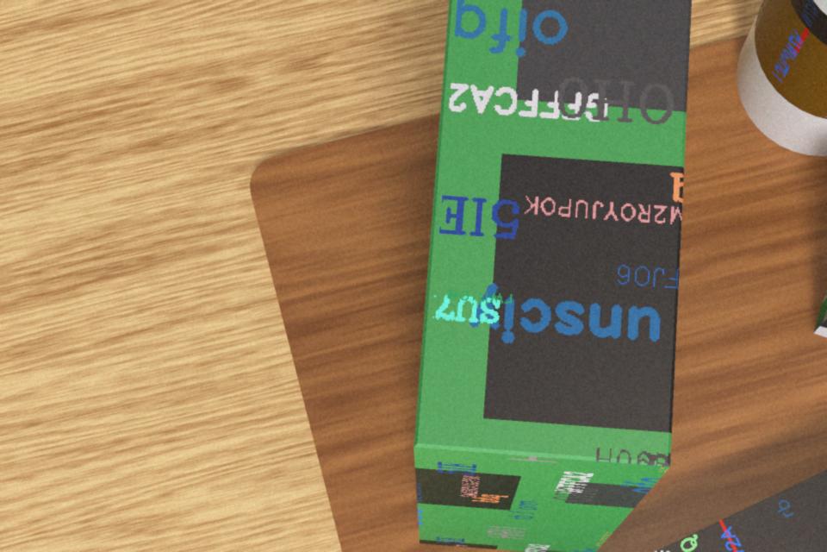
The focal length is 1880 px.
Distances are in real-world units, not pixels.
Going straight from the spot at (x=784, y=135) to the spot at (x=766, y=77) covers 33 millimetres.
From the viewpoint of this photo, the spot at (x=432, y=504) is 543 millimetres away.
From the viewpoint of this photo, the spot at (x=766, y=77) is 652 millimetres away.
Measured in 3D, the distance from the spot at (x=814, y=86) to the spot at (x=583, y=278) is 211 millimetres.
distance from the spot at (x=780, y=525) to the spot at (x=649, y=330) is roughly 218 millimetres
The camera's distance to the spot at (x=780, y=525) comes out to 637 millimetres.
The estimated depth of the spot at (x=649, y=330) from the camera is 443 millimetres.
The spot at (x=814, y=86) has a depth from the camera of 625 millimetres.
